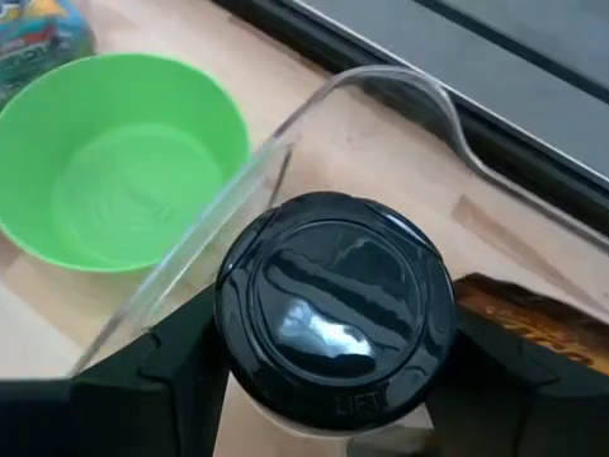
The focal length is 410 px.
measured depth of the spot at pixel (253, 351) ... 7.3 centimeters
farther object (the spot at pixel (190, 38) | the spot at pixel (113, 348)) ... the spot at pixel (190, 38)
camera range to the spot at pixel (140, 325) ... 20.1 centimeters
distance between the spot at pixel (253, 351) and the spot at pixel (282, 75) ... 24.2 centimeters
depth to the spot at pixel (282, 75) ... 27.9 centimeters
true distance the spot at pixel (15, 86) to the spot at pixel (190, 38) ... 12.4 centimeters
